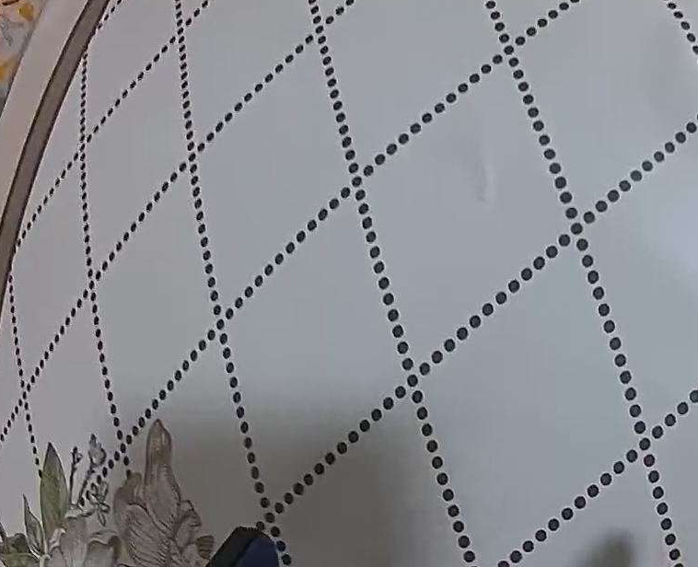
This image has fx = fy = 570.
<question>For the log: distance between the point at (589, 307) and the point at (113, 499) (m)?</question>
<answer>0.181 meters</answer>
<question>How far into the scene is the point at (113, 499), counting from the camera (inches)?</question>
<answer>7.6 inches</answer>
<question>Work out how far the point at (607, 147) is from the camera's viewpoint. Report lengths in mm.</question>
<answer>149 millimeters</answer>
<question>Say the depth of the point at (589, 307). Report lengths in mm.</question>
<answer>144 millimeters</answer>
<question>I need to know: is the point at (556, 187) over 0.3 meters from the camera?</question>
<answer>nope</answer>
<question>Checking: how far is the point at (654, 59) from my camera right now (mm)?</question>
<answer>148 millimeters</answer>
